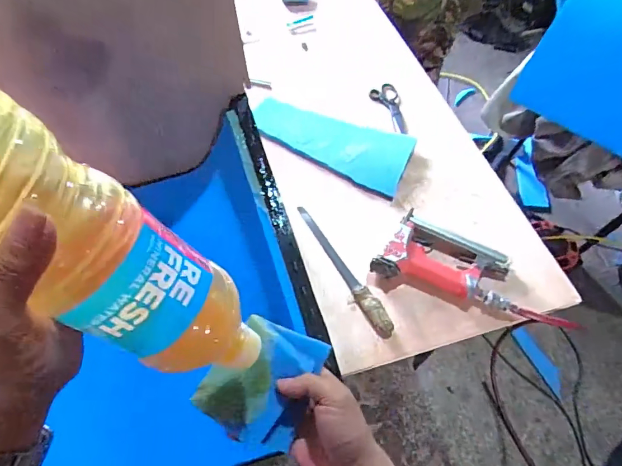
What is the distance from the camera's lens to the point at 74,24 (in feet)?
1.863

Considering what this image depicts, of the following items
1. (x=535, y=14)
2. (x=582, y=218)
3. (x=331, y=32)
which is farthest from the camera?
(x=535, y=14)

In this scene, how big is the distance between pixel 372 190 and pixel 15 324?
690mm

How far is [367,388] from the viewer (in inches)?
50.79

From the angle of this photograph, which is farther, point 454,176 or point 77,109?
point 454,176

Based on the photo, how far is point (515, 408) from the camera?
1237 millimetres

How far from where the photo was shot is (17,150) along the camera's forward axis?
174 millimetres

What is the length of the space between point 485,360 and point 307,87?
37.96 inches

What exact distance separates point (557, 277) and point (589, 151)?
2.075 ft

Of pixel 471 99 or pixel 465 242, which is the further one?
pixel 471 99

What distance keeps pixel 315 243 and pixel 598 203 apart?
1466mm

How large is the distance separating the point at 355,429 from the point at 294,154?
594 millimetres

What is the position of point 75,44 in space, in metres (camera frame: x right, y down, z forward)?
(-0.326, -0.261, 0.577)

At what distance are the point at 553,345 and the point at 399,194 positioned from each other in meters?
0.893

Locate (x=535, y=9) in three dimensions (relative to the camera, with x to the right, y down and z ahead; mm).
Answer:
(1173, -1170, 2159)

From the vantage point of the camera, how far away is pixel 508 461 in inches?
46.12

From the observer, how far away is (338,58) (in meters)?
1.034

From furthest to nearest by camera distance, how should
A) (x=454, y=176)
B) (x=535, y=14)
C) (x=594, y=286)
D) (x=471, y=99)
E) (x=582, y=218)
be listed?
(x=535, y=14) → (x=471, y=99) → (x=582, y=218) → (x=594, y=286) → (x=454, y=176)

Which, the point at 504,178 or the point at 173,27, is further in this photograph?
the point at 504,178

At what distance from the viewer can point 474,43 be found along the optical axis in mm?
2325

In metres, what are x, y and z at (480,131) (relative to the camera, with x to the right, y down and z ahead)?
(0.781, -0.468, 1.910)

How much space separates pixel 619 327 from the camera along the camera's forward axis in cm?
130.3

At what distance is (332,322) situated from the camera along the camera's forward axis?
68.6 cm
